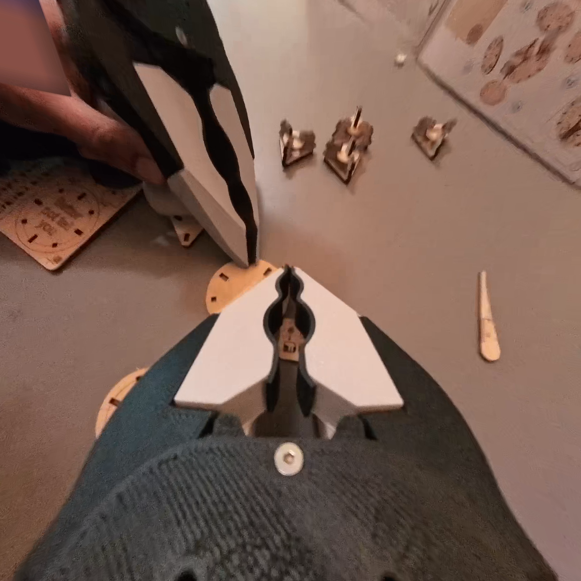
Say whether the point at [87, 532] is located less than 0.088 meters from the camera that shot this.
yes
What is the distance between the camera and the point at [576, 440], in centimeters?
Somewhere near 14 centimeters.
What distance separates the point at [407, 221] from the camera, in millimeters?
The camera is 183 millimeters from the point at [407, 221].
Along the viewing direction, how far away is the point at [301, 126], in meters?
0.21 meters, roughly.
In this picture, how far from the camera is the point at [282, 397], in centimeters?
It's about 14 centimeters away.
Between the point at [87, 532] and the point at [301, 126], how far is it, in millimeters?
About 248 millimeters apart.
